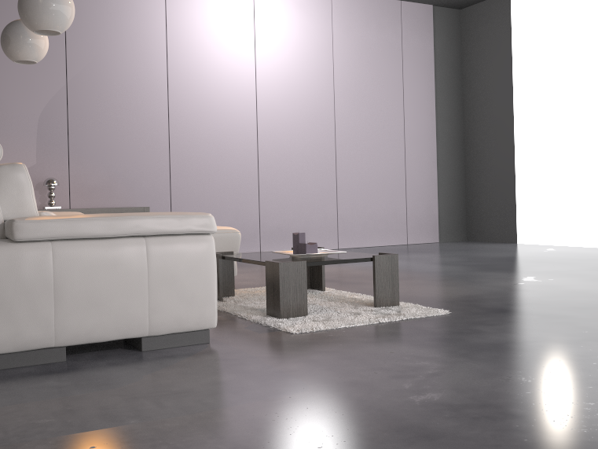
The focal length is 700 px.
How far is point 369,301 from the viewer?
12.5 ft

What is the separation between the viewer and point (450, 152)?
8.91 meters

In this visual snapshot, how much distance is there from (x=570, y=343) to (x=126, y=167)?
5128 mm

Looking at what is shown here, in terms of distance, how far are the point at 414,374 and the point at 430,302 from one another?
5.20 feet

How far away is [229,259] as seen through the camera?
12.7ft

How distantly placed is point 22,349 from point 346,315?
1.51 metres

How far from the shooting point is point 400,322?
10.5 feet

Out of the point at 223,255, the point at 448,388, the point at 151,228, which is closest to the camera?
the point at 448,388

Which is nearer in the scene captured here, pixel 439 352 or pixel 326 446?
pixel 326 446

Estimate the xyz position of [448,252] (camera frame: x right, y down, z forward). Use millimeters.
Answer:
(1556, 285, 7279)

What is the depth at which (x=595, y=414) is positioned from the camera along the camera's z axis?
5.97ft

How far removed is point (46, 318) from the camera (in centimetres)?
252

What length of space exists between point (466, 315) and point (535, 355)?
0.87m

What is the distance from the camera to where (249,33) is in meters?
7.50

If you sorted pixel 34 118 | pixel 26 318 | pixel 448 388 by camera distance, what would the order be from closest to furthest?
pixel 448 388
pixel 26 318
pixel 34 118

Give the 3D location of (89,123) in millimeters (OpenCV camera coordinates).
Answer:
(-2033, -975, 6705)

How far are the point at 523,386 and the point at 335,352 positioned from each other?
0.75 meters

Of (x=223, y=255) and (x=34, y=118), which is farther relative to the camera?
(x=34, y=118)

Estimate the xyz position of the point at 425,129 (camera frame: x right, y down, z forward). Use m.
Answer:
(1.58, -1.19, 8.68)

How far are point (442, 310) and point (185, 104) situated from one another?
4.47m

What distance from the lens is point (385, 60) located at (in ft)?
27.5

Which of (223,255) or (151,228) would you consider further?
(223,255)

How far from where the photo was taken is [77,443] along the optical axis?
169 centimetres
